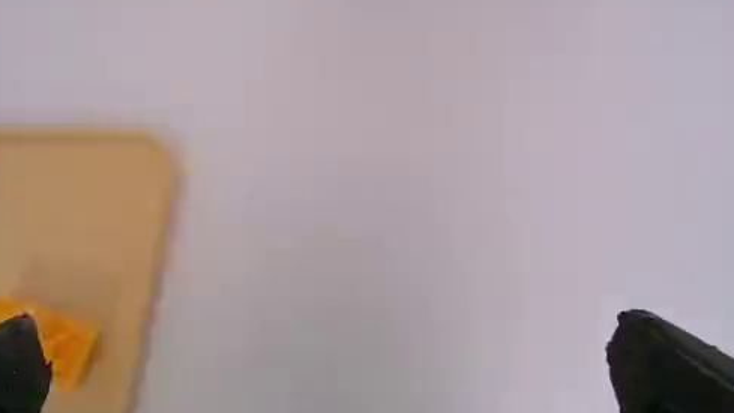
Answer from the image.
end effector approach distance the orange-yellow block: 6.0 inches
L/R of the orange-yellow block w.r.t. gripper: left
